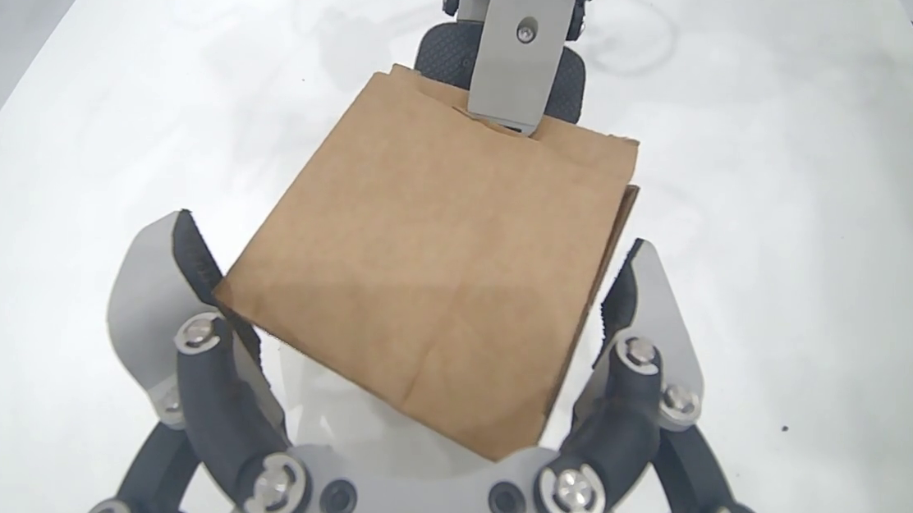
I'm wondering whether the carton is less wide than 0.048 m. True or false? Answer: false
